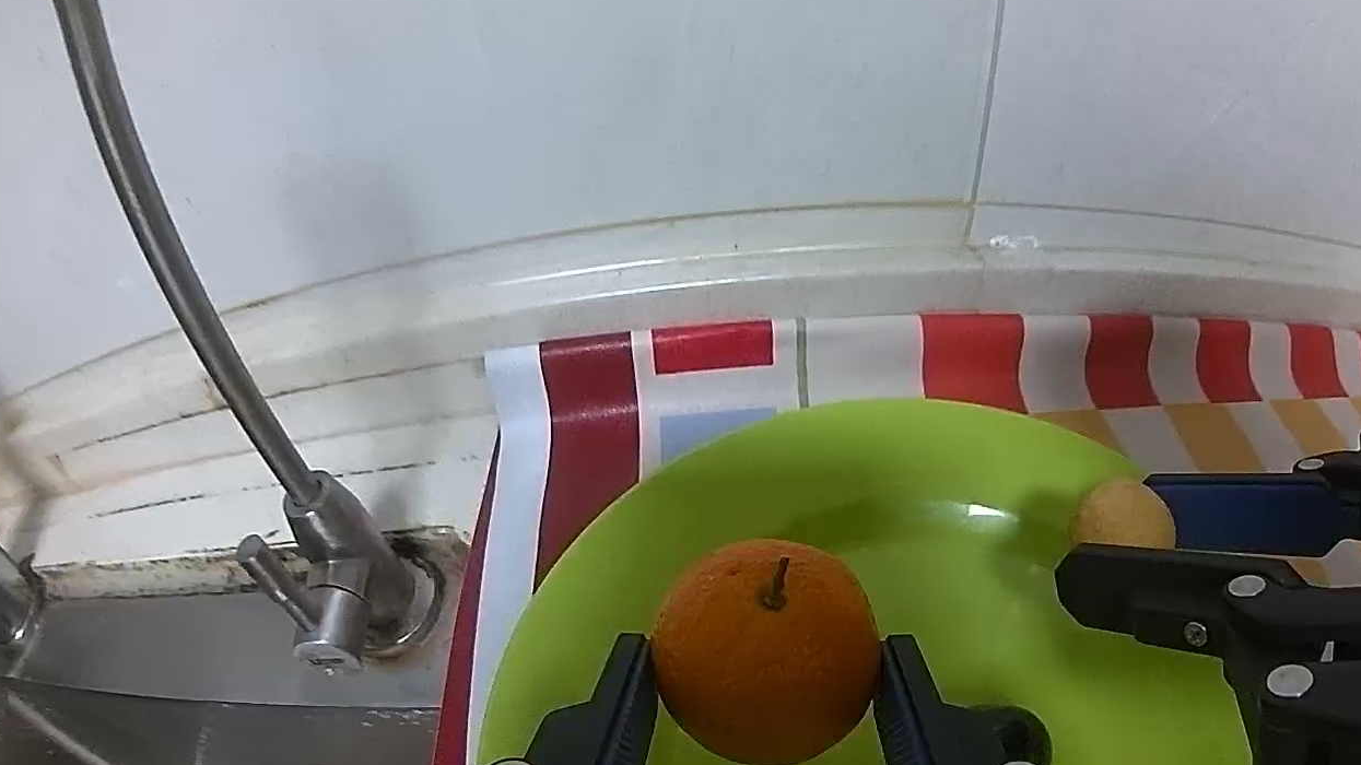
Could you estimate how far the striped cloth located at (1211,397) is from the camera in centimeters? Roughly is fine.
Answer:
~25 centimeters
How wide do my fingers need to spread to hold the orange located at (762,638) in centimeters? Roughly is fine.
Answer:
~4 centimeters
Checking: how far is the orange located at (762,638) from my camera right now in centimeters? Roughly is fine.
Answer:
~10 centimeters
